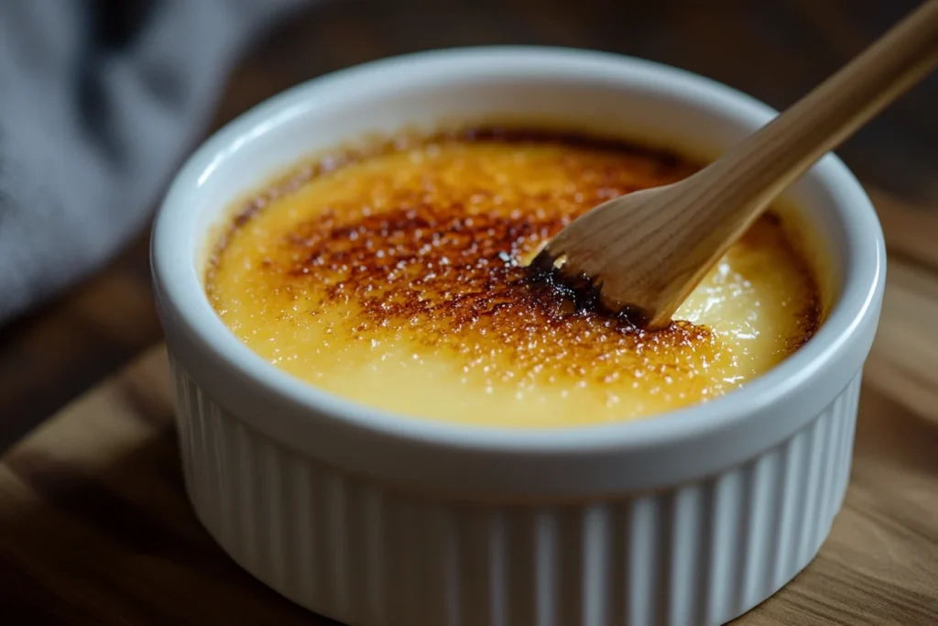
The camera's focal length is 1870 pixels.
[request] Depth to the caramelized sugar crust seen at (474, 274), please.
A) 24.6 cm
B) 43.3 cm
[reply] A
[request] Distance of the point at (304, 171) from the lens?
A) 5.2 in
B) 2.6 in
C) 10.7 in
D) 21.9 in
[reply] C
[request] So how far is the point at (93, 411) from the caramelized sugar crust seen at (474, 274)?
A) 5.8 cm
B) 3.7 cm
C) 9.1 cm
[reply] A
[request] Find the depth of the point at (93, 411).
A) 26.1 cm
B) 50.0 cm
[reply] A
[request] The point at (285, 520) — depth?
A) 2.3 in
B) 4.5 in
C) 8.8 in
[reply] C
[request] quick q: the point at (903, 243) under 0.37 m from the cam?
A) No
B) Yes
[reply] B
